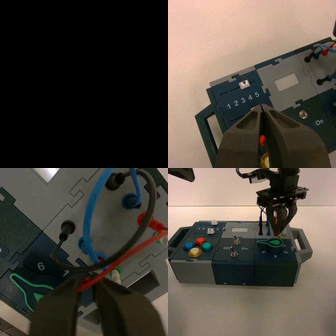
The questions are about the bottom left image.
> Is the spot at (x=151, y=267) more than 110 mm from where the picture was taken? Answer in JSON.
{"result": true}
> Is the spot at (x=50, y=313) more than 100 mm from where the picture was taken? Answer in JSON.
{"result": false}
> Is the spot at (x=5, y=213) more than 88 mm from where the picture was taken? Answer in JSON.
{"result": true}
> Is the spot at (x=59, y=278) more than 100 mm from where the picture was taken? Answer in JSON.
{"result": true}
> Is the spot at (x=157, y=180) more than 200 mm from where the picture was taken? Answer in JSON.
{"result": false}
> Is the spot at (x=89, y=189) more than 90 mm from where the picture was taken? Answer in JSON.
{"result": true}
